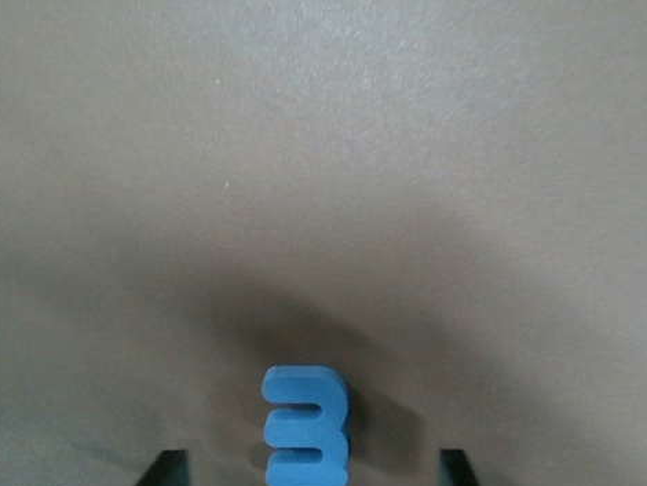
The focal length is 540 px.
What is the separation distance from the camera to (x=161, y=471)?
13.8 cm

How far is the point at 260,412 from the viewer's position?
0.519 ft

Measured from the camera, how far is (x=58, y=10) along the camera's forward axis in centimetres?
14.3

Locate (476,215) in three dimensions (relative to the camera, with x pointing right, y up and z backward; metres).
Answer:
(0.042, 0.008, -0.146)

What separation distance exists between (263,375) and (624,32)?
0.445ft

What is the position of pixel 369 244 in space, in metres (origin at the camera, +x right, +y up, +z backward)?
(0.013, -0.001, -0.149)

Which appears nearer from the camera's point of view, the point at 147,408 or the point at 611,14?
the point at 611,14

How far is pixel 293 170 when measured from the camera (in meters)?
0.15

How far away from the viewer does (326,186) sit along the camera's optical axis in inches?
5.78

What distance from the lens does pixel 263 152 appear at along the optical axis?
146 mm

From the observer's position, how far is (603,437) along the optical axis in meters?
0.15

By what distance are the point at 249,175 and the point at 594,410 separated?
0.400 ft

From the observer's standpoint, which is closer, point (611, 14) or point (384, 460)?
point (611, 14)

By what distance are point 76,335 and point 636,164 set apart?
16.5 cm

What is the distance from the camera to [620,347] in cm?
15.0

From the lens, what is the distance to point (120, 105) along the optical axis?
14.6cm

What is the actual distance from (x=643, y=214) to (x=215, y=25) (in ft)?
0.41

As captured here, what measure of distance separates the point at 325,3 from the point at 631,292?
0.379 ft

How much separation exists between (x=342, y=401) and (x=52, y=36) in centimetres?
12.5

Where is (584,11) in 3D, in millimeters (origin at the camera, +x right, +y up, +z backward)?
(67, 60, -137)
